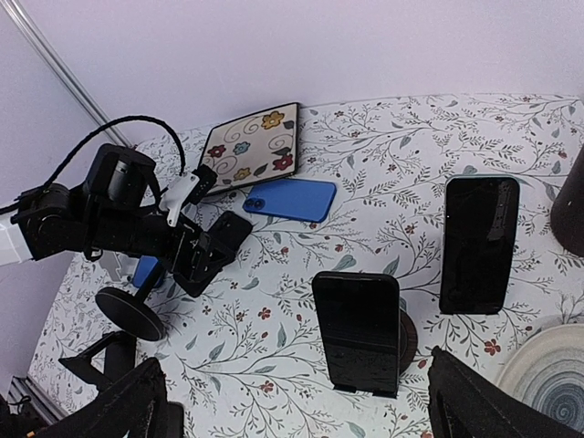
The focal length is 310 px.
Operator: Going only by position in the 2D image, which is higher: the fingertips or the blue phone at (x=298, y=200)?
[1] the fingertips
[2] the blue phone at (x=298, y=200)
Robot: [2]
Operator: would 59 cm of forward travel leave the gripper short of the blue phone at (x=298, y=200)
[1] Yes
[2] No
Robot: [2]
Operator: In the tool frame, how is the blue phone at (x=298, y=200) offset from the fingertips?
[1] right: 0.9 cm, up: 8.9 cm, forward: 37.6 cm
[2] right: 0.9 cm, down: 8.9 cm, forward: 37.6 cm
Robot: [2]
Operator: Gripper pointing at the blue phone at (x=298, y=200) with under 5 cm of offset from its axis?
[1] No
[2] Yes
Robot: [1]
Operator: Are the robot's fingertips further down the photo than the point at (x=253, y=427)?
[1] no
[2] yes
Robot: [1]
